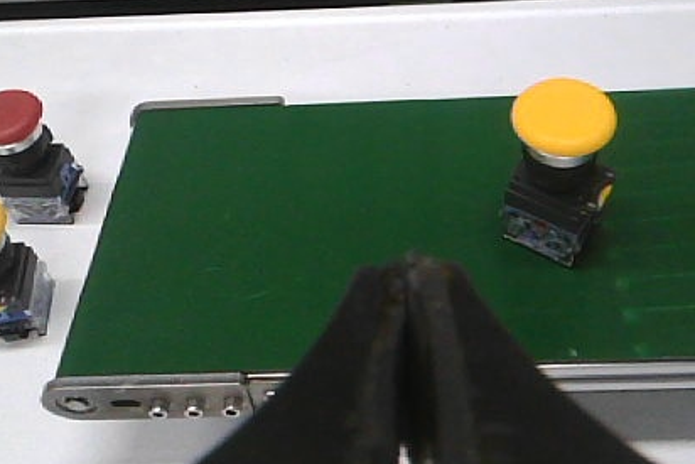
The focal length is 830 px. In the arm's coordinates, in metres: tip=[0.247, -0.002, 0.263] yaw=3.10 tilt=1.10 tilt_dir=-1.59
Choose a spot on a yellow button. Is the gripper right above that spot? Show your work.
Yellow button: pixel (562, 117)
Spot straight below the gripper: below the picture
Error right in the picture ≈ 0.060 m
Error up in the picture ≈ 0.169 m
Picture right, in the arm's axes = (cos(yaw), sin(yaw)) = (cos(3.10), sin(3.10)) = (-0.999, 0.042)
Picture up, in the arm's axes = (-sin(yaw), cos(yaw)) = (-0.042, -0.999)
Move = error right · picture right + error up · picture up = 0.060 · (-0.999, 0.042) + 0.169 · (-0.042, -0.999) = (-0.067, -0.166) m
Goal = tip + move = (0.247, -0.002) + (-0.067, -0.166) = (0.180, -0.168) m
Length of the move = √((-0.067)² + (-0.166)²) = 0.179 m
Lined up (within 0.02 m)? 0.179 ≥ 0.02, so no
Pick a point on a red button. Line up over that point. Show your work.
Red button: pixel (4, 117)
Spot straight below the gripper: below the picture
Error right in the picture ≈ -0.203 m
Error up in the picture ≈ 0.234 m
Picture right, in the arm's axes = (cos(yaw), sin(yaw)) = (cos(3.10), sin(3.10)) = (-0.999, 0.042)
Picture up, in the arm's axes = (-sin(yaw), cos(yaw)) = (-0.042, -0.999)
Move = error right · picture right + error up · picture up = -0.203 · (-0.999, 0.042) + 0.234 · (-0.042, -0.999) = (0.193, -0.242) m
Goal = tip + move = (0.247, -0.002) + (0.193, -0.242) = (0.440, -0.244) m
Length of the move = √(0.193² + (-0.242)²) = 0.310 m
Lined up before the move (within 0.02 m)? 0.310 ≥ 0.02, so no
